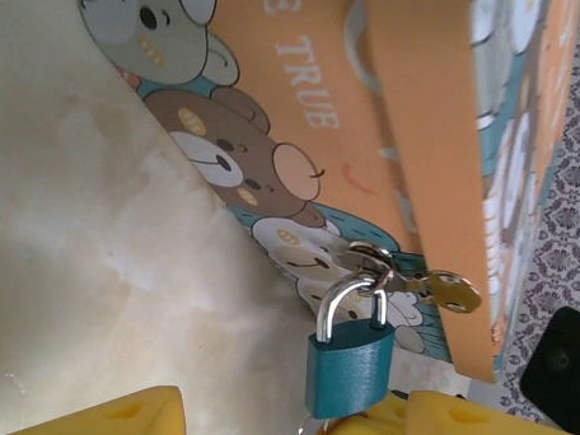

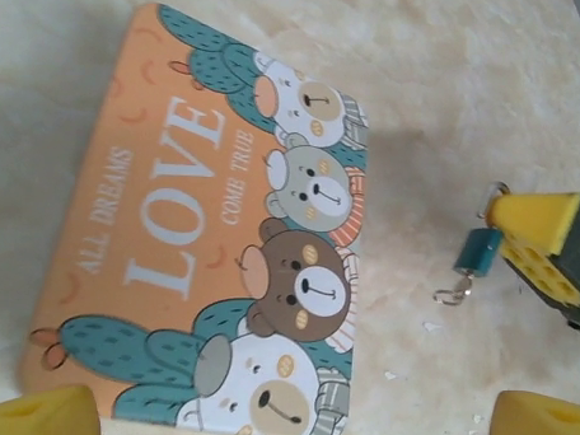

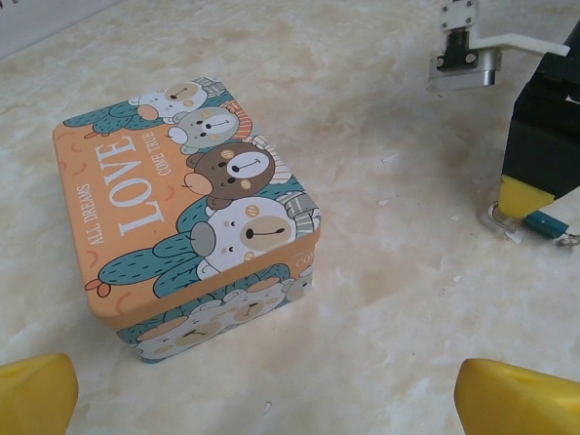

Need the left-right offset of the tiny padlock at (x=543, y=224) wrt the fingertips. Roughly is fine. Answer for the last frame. Right by 20 cm
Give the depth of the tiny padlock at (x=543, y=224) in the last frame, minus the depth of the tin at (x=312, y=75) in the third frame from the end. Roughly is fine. 19 cm
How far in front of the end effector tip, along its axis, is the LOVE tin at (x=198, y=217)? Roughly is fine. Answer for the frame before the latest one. 12 cm
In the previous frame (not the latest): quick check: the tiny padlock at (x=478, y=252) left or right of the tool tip Right
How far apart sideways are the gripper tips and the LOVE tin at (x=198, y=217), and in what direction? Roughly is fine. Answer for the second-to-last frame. Left by 4 cm
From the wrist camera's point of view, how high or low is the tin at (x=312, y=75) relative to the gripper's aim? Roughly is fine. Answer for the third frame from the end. Up by 6 cm
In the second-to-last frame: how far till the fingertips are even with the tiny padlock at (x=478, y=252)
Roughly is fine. 16 cm
